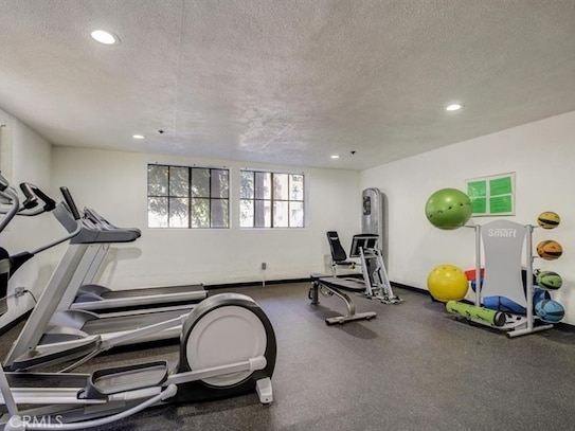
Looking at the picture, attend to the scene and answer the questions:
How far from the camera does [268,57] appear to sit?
207 cm

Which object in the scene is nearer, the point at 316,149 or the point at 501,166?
the point at 501,166

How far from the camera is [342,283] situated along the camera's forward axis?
153 inches

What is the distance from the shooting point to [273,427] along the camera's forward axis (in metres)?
1.75

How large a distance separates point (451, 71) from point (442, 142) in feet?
7.56

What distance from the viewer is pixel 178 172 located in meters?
5.30

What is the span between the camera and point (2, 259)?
1.64 meters

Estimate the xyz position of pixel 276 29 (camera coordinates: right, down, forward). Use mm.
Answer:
(-63, -1114, 1761)

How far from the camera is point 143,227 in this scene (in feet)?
16.2

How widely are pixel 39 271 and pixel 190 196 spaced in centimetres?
238

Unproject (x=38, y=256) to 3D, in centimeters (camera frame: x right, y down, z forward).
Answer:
(-336, 56, 398)

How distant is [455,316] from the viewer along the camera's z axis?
3.78 meters

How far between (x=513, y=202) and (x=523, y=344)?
67.2 inches

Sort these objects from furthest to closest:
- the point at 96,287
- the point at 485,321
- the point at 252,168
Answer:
the point at 252,168 > the point at 96,287 > the point at 485,321

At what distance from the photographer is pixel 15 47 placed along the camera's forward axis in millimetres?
1942

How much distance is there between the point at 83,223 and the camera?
2.34m

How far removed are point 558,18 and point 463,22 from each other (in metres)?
0.53

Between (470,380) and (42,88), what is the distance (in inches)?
168

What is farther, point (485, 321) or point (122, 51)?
point (485, 321)

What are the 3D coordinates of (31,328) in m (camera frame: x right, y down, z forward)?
(-1.87, 0.83, 2.14)

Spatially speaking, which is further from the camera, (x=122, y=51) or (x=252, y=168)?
(x=252, y=168)

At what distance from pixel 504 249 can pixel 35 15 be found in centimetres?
448

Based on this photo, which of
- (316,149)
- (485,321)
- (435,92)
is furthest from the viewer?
(316,149)
